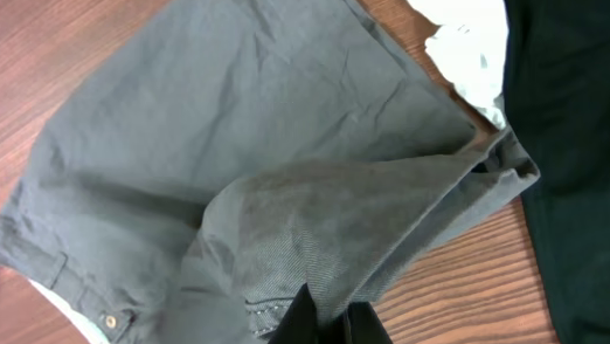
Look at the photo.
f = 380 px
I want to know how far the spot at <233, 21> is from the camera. 0.358 m
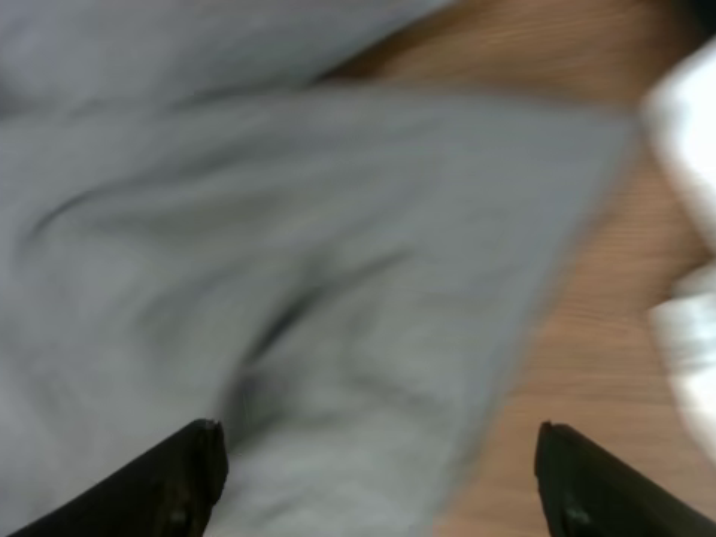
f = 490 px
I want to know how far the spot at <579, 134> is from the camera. 0.173 m
